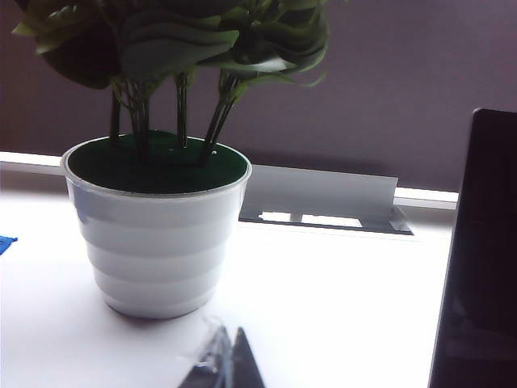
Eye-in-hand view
> I need to center on the potted plant seen at (157, 234). Shift left or right?
Left, I think.
> Along the approach direction, how far is the potted plant seen at (157, 234) past the fingertips? (Unit: cm)
About 16.6 cm along the axis.
